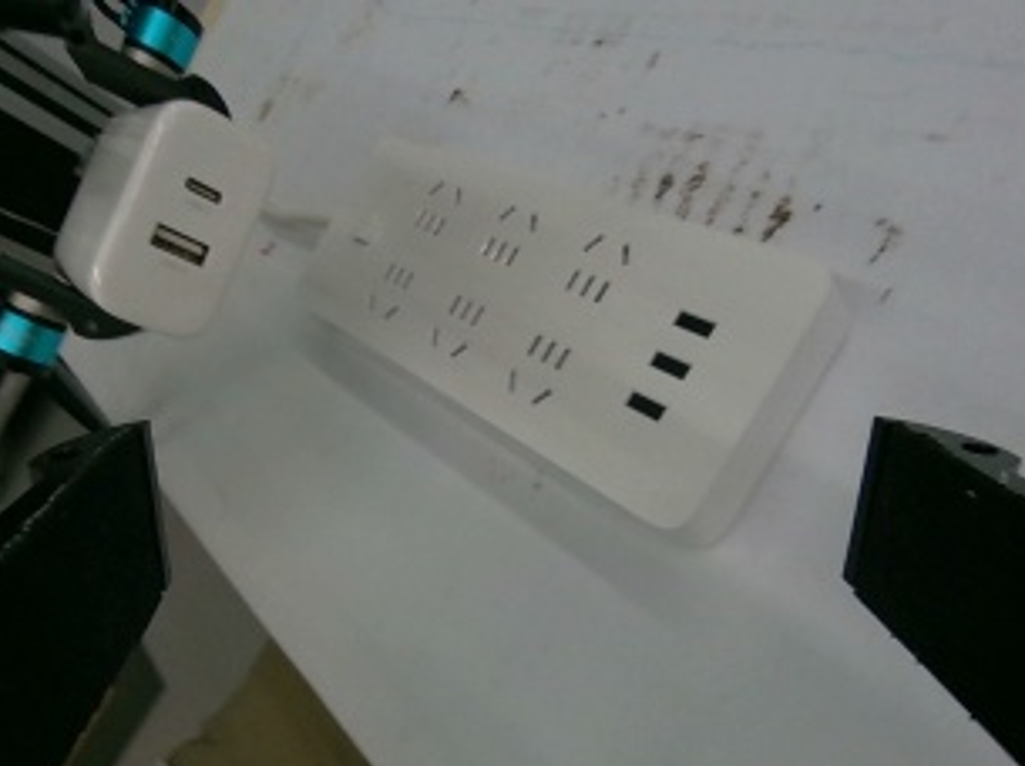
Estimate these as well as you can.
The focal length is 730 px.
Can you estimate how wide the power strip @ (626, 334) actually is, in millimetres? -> Around 84 millimetres
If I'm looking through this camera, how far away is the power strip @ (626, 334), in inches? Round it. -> Around 9 inches
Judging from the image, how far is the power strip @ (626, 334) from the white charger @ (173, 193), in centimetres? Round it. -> Around 14 centimetres
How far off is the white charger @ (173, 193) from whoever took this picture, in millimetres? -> Around 148 millimetres
